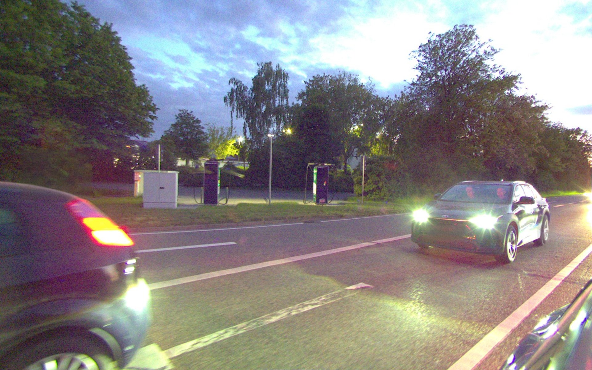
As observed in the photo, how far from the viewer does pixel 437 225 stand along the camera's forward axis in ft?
20.3

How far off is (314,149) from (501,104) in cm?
2167

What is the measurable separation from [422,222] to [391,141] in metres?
50.8

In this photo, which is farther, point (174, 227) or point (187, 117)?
point (187, 117)

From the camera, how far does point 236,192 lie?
2986cm

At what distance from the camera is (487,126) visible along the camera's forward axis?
32.8 m

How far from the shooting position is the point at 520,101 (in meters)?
34.8

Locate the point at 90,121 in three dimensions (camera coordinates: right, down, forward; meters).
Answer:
(-13.67, -3.89, 20.79)

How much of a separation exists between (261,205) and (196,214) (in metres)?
4.35

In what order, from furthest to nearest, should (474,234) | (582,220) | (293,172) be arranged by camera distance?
1. (293,172)
2. (582,220)
3. (474,234)

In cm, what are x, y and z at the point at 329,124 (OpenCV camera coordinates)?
(436, -633, 3541)

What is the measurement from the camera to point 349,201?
21.7 meters

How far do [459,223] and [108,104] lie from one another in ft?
66.8

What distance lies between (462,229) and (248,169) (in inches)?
1184

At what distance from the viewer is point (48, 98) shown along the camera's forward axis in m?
18.9

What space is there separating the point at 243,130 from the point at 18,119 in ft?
70.4

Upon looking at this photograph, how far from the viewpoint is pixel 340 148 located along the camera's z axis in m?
36.2

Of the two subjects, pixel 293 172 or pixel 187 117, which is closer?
pixel 293 172

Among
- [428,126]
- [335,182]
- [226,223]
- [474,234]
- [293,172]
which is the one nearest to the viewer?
[474,234]

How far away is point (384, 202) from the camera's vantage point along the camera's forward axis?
21.0 m

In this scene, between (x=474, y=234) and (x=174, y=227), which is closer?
(x=474, y=234)

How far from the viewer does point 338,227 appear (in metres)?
10.1

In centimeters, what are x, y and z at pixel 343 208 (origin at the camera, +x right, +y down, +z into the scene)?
(272, 135, 1612)
